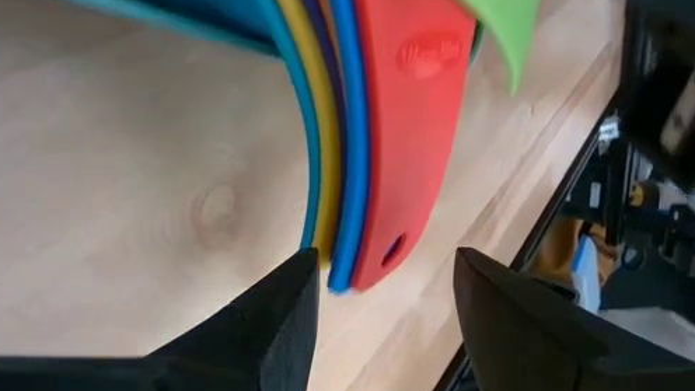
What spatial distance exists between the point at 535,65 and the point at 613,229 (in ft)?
1.745

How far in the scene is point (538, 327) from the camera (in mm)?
69

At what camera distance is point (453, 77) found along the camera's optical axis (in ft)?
0.382

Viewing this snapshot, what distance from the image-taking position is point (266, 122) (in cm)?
16.8

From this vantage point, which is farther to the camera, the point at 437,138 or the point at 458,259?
the point at 437,138

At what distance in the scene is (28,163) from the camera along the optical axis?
108mm

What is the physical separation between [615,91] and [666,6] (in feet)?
1.835

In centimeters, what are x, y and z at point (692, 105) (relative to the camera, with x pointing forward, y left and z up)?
(18.7, -14.3, 3.7)

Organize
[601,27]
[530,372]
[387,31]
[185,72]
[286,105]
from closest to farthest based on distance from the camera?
[530,372] < [387,31] < [185,72] < [286,105] < [601,27]

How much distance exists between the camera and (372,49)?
0.300 ft

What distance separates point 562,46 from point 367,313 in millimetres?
323

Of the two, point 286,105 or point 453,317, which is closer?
point 286,105

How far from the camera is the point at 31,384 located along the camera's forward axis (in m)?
0.035

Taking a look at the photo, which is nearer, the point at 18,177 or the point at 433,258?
the point at 18,177

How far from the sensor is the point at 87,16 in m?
0.112

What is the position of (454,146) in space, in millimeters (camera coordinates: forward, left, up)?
(285, -67, 31)

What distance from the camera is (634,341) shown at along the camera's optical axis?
0.064 m

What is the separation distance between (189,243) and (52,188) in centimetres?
4.7

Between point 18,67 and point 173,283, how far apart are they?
77 mm

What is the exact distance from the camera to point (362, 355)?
0.257m

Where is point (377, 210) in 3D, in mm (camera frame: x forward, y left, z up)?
(116, -8, -4)

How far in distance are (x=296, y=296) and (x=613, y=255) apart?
4.455 feet

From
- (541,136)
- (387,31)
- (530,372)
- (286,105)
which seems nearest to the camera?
(530,372)
